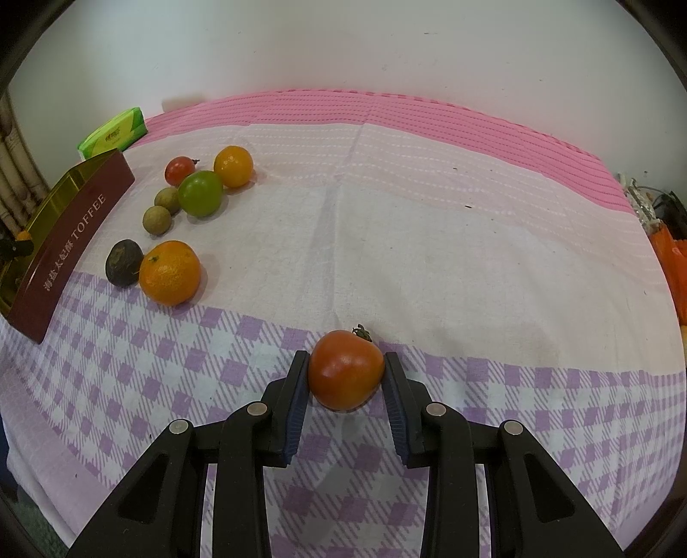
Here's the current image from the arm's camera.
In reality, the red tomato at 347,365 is 3.3 centimeters wide.
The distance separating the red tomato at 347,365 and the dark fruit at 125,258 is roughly 16.9 centimeters.
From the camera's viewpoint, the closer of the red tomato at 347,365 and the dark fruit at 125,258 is the red tomato.
